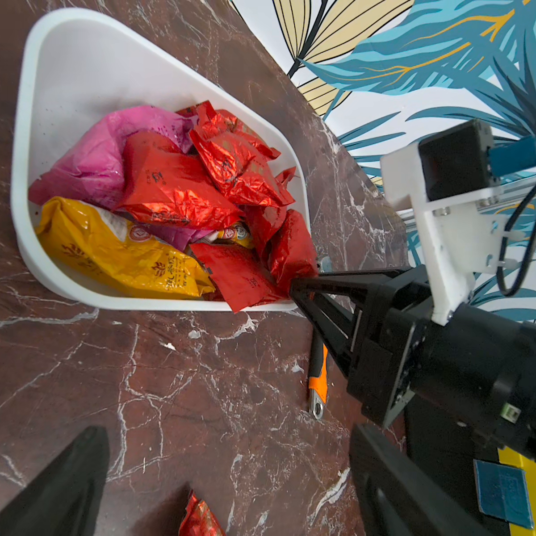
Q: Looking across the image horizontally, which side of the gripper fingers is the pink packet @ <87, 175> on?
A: left
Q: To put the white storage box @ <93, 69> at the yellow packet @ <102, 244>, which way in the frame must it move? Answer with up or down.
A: down
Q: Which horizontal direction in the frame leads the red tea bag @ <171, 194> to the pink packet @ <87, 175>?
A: left
